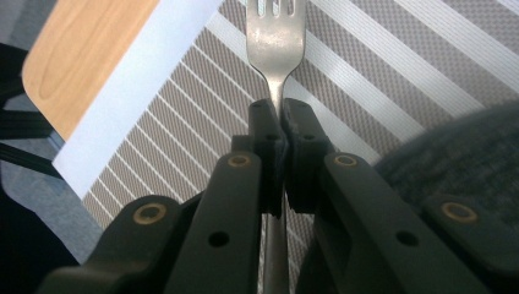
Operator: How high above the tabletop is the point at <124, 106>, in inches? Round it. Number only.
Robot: 0
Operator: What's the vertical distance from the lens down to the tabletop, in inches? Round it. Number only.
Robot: 6
